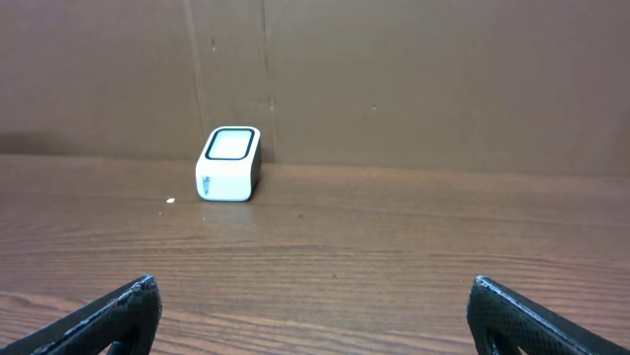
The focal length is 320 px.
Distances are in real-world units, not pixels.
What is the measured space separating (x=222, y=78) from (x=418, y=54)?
1.173 feet

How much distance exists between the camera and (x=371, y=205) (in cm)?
49.8

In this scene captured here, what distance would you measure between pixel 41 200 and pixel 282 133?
42.7cm

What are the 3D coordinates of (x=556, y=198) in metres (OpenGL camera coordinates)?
(0.391, -0.036, -0.506)

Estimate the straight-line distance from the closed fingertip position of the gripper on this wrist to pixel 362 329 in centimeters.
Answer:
23.2

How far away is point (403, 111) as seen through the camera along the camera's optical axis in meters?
0.582

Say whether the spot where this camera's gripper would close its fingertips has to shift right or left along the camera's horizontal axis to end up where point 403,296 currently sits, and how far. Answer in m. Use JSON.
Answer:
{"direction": "right", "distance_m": 0.094}

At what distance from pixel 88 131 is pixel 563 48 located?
3.039ft

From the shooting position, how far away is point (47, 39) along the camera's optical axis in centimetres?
63.0

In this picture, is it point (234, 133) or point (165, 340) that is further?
point (234, 133)

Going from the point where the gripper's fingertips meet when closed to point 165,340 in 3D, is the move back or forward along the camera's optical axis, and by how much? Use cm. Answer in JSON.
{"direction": "forward", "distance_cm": 19.3}

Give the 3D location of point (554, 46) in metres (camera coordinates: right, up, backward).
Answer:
(0.386, 0.206, -0.504)

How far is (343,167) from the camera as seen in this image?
63.1 cm

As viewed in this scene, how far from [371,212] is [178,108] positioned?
17.29 inches

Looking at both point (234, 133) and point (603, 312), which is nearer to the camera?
point (603, 312)

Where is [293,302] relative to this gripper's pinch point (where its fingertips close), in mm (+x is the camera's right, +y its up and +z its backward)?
(-19, -94, -231)

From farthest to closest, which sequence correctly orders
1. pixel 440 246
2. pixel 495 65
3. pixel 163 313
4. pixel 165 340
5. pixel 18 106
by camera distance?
pixel 18 106
pixel 495 65
pixel 440 246
pixel 163 313
pixel 165 340

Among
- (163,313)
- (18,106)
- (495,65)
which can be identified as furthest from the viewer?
(18,106)

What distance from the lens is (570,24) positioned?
488mm

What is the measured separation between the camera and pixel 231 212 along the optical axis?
48.7 centimetres

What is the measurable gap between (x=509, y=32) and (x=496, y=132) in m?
0.167

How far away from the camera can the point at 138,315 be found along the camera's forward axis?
8.4cm

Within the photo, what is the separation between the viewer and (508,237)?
16.43 inches

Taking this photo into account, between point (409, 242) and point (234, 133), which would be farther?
point (234, 133)

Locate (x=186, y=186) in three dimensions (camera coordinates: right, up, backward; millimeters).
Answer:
(-223, -19, -567)

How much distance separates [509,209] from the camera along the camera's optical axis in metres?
0.478

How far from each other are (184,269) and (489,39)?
22.28 inches
